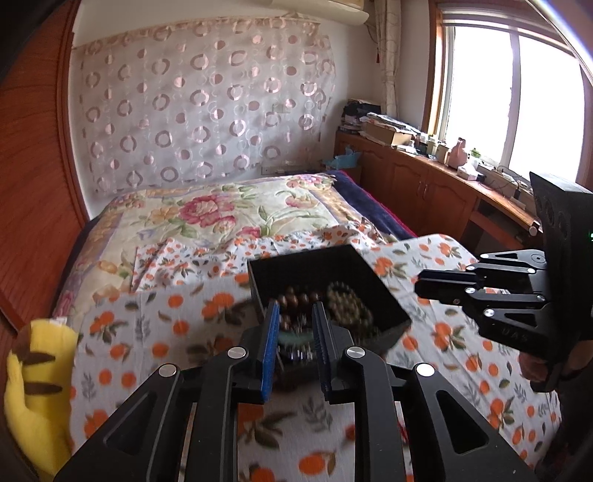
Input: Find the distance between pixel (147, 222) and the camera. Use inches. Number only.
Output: 34
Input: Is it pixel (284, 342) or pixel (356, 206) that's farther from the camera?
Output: pixel (356, 206)
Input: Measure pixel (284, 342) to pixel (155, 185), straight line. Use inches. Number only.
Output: 79
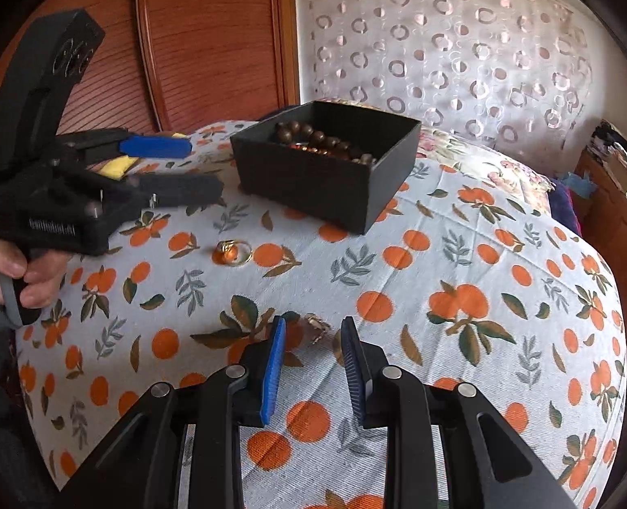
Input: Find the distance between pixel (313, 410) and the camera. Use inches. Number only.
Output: 4
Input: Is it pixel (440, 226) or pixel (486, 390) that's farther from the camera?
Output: pixel (440, 226)
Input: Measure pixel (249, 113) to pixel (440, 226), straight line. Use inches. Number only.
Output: 46
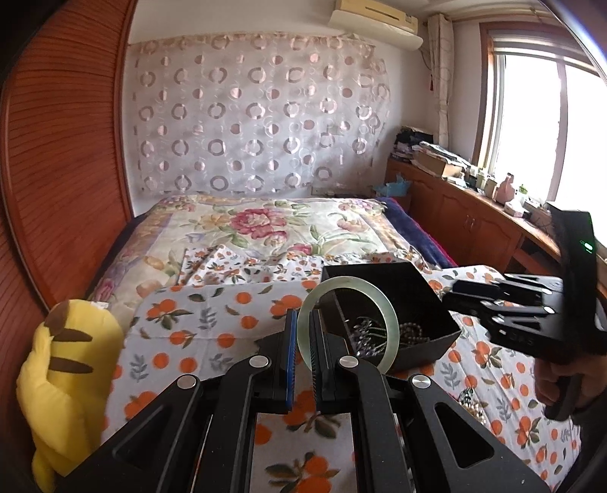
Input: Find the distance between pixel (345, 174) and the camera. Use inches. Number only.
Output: 81
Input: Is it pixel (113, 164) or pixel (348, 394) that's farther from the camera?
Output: pixel (113, 164)
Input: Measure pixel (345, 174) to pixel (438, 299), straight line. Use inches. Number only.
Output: 79
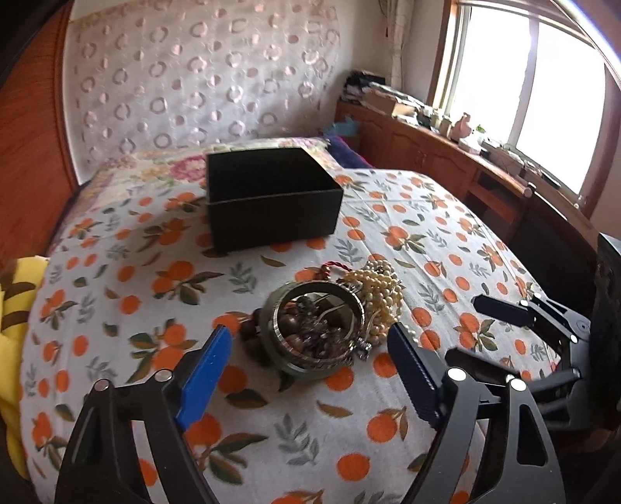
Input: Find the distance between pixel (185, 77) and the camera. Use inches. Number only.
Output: 48
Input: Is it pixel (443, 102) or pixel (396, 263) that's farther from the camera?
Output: pixel (443, 102)
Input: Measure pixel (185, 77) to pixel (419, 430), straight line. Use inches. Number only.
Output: 86
